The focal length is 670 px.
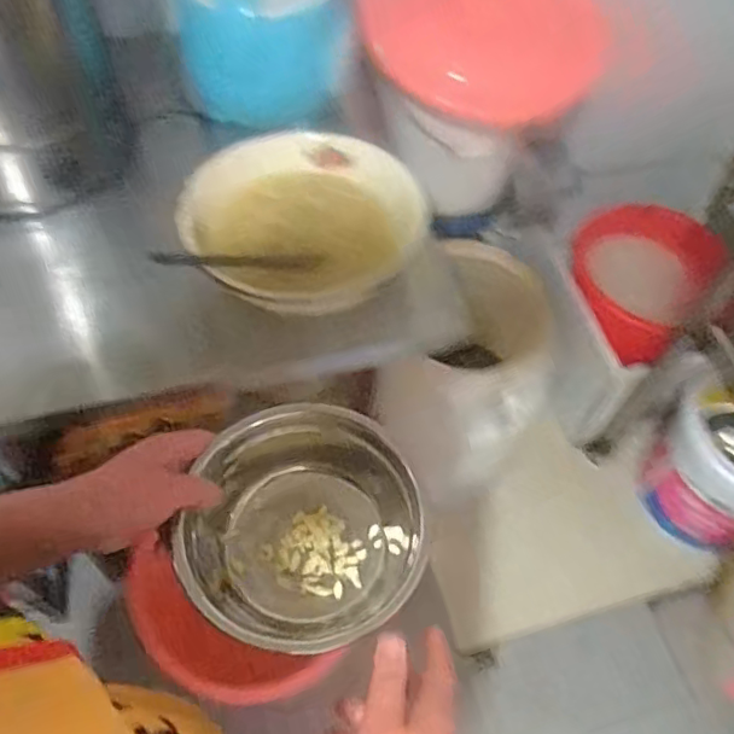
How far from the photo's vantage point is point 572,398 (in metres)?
1.597

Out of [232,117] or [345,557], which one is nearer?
[345,557]

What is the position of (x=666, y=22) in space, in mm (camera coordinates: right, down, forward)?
(644, -739, 1446)

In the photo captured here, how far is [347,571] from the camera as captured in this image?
0.552 meters

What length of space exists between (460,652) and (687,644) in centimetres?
50.2

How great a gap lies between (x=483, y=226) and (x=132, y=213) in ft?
2.650

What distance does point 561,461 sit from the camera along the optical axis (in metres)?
1.601

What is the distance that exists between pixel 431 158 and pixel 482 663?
1156mm

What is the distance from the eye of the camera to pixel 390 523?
59.6 cm

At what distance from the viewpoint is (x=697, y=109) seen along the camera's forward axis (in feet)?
5.287

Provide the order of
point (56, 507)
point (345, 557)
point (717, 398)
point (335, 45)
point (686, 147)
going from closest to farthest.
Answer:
point (56, 507)
point (345, 557)
point (335, 45)
point (717, 398)
point (686, 147)

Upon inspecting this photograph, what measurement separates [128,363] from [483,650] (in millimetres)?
1199

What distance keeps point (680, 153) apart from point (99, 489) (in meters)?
1.657

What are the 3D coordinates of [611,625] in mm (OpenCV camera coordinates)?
(543, 575, 1496)

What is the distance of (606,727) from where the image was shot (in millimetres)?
1437

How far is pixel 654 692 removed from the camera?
140.7 cm

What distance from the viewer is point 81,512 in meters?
0.473

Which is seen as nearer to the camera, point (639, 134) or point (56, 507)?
point (56, 507)

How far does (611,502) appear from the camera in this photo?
154.6cm

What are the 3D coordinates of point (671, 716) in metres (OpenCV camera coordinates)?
(0.624, 0.716, 1.380)

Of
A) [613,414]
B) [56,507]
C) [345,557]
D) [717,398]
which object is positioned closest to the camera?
[56,507]

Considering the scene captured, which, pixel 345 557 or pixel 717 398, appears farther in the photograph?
pixel 717 398

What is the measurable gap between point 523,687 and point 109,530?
1.334 meters
